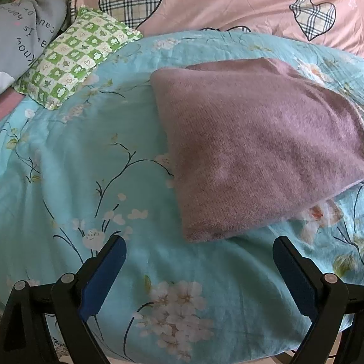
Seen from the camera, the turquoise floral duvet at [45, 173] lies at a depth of 232 mm.
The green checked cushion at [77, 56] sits 423 mm from the camera.
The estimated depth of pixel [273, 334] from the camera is 115 mm.
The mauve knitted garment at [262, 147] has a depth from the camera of 156 mm.
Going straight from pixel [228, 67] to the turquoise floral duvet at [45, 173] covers 336 mm.
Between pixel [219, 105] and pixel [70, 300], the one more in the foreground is pixel [70, 300].
